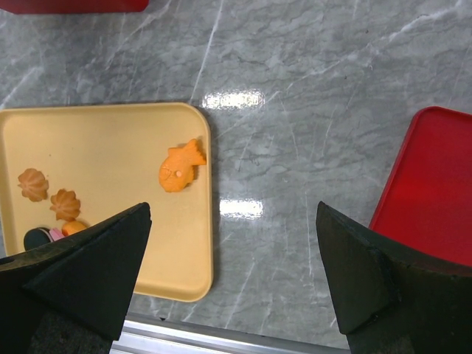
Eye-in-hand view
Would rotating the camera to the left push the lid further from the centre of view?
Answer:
Yes.
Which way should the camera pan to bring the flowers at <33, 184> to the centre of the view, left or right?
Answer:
Left.
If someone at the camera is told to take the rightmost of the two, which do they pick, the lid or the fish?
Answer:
The lid.
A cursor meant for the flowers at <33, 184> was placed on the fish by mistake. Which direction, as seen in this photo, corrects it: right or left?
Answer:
Left.
